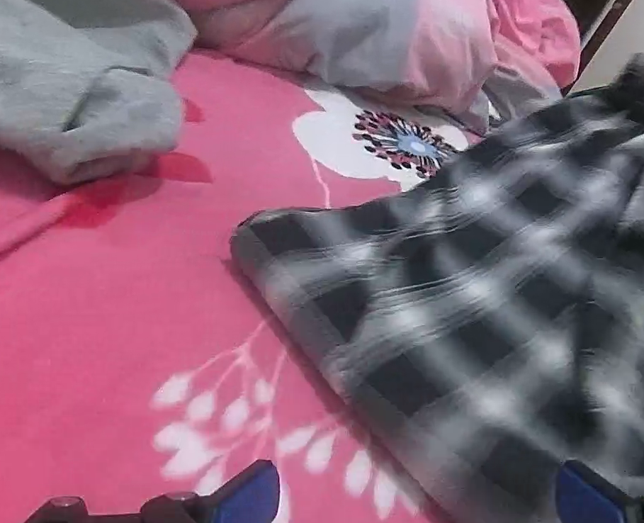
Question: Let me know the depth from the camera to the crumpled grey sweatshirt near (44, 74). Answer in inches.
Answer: 9.6 inches.

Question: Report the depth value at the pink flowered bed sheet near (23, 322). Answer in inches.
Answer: 7.5 inches.

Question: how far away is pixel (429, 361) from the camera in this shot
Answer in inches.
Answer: 8.2 inches.

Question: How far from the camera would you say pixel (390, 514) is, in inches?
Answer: 7.0 inches.

